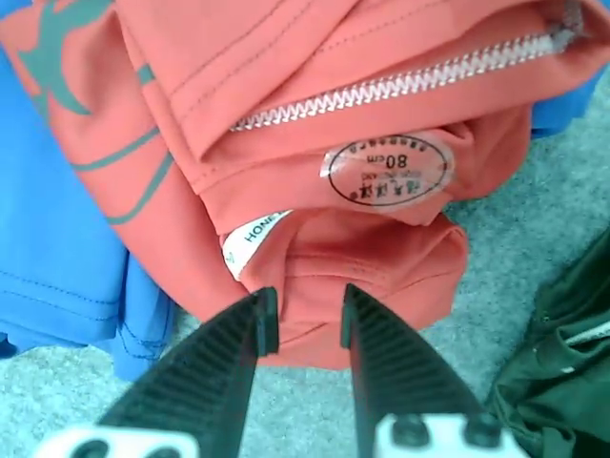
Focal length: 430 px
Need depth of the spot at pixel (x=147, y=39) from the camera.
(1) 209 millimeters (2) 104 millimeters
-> 2
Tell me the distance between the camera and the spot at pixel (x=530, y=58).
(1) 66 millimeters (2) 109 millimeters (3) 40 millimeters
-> 2
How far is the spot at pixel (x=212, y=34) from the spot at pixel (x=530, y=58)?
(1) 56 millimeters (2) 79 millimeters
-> 2
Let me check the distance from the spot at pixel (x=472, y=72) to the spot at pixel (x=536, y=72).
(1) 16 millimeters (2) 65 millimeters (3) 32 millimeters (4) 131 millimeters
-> 1
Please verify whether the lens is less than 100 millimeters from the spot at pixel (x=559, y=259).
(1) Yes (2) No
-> 2
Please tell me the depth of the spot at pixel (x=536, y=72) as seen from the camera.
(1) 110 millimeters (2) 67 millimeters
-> 1
